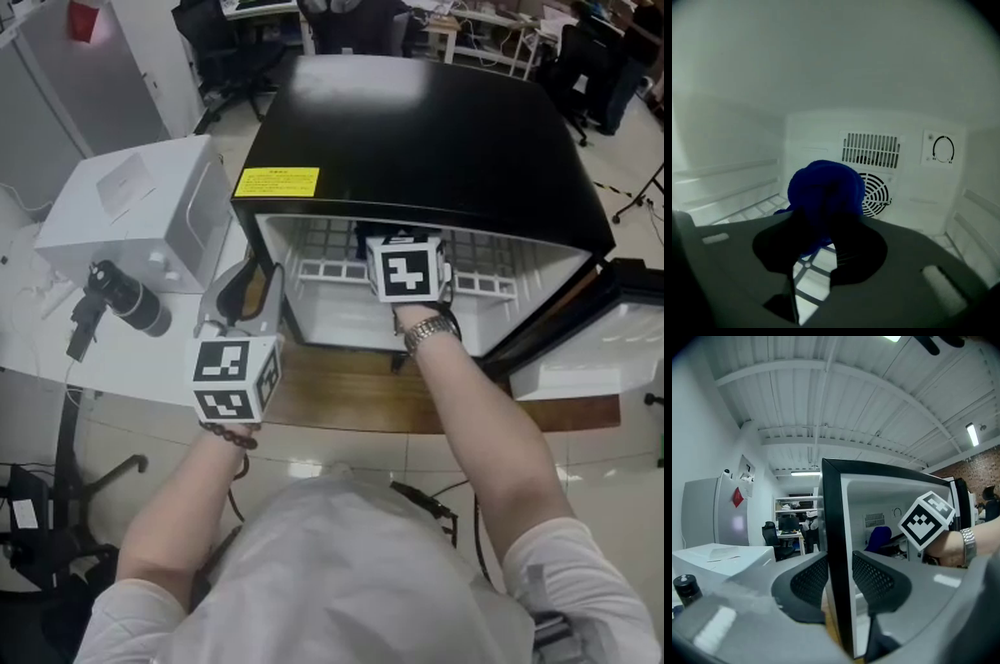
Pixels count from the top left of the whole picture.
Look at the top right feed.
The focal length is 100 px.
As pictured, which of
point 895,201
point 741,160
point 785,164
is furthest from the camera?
point 785,164

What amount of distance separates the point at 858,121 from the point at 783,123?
5.66 inches

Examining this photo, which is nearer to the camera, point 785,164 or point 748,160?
point 748,160

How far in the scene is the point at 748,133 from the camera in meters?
0.109

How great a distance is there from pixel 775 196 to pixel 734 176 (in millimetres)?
104

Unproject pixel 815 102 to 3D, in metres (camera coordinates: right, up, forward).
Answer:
(-0.028, 0.093, 0.128)

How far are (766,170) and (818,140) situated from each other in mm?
116

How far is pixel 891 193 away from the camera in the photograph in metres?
0.143

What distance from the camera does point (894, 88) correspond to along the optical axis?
84mm

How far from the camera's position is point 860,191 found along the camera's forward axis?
8.7 cm

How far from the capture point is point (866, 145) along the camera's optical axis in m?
0.143

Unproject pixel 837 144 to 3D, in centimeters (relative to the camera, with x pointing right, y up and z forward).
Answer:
(0.3, 3.0, 15.5)

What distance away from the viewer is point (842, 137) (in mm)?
151

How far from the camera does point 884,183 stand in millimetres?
142

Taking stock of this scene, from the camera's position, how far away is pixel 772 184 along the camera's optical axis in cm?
17.4

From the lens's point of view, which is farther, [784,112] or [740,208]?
[784,112]

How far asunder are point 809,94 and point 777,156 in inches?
5.29
